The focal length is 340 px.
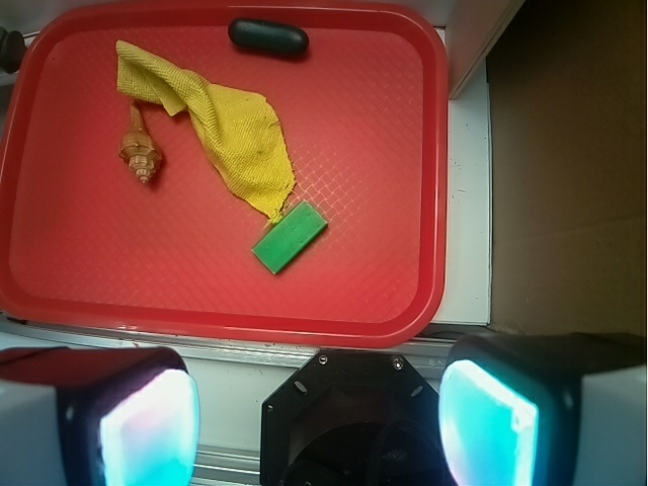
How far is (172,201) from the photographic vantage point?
1.096ft

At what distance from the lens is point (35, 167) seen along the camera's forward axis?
342 millimetres

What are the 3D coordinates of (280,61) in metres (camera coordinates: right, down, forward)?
(-0.028, -0.192, 0.338)

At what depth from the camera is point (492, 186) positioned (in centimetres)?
32.6

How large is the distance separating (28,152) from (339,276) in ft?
1.199

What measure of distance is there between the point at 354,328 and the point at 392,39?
29.6 centimetres

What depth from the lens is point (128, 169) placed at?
0.339 metres

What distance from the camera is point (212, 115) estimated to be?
306 mm

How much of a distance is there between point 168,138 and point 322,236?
7.40 inches

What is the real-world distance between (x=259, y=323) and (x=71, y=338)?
0.208 metres

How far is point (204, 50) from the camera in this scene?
34.1 centimetres

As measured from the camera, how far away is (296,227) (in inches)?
12.48

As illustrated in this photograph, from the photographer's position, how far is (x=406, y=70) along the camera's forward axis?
13.20 inches

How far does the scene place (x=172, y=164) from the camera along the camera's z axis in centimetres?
33.6

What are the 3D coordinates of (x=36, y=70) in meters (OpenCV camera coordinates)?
(-0.311, -0.204, 0.346)

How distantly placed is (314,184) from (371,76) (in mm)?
127

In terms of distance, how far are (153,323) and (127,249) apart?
81 millimetres

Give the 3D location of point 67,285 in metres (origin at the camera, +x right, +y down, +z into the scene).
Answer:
(-0.250, 0.039, 0.333)
